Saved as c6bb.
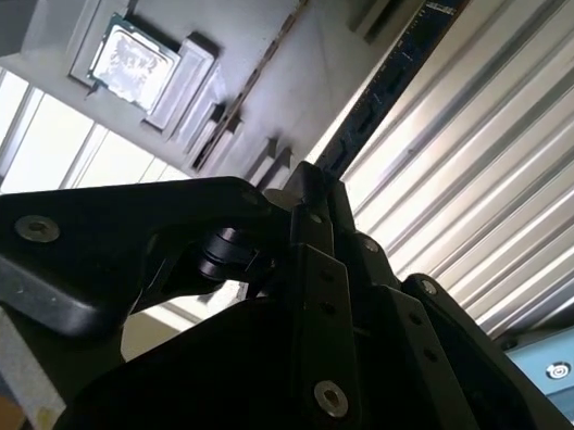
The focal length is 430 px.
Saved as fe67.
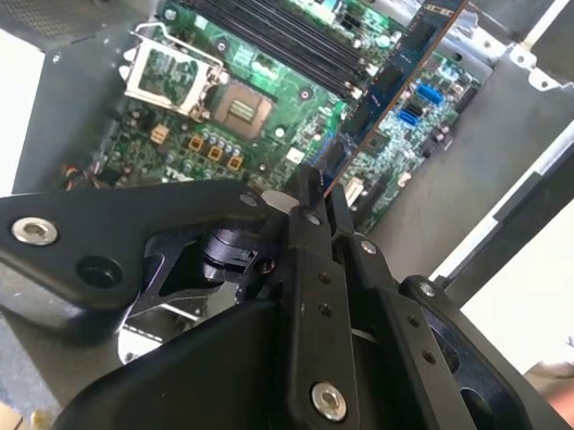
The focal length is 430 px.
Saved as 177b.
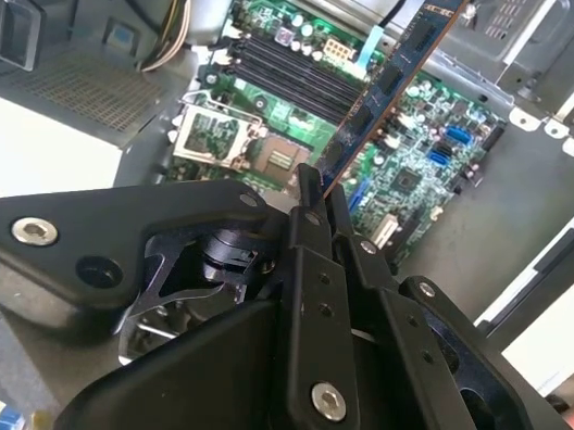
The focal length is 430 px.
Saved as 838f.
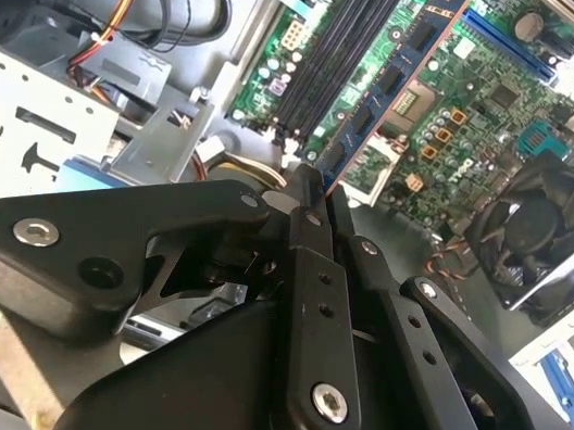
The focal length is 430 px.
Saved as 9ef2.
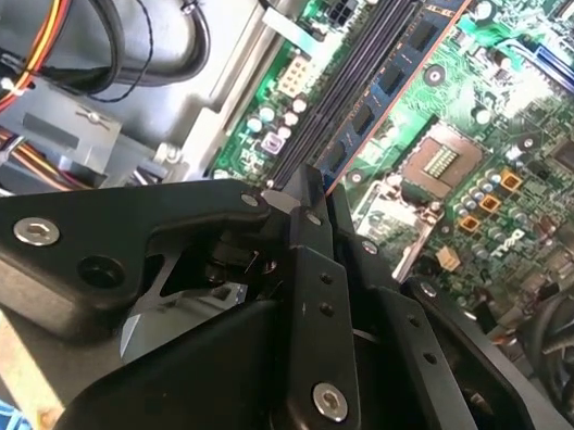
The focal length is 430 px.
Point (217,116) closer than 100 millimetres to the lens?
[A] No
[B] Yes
A
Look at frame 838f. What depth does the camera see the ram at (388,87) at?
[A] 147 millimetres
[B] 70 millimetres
A
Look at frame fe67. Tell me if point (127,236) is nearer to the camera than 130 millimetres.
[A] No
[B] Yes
B
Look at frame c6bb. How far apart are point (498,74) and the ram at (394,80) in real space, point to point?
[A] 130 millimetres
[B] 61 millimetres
A
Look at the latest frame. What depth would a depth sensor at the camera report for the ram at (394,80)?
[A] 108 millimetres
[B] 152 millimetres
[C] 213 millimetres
B
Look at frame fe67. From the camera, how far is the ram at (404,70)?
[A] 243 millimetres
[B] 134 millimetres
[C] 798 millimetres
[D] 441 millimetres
B
